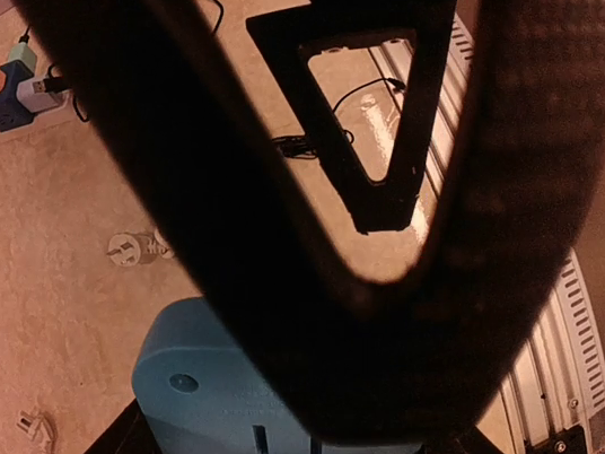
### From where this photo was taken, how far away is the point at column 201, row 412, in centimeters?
Estimated at 7.9 centimeters.

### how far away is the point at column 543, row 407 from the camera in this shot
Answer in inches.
13.0 inches.

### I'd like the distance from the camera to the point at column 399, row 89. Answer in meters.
0.405 meters.

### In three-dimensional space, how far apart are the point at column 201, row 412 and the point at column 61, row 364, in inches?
It's about 15.6 inches.

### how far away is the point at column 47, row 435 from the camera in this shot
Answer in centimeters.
Approximately 33.6 centimeters.

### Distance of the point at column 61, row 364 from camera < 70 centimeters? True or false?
true

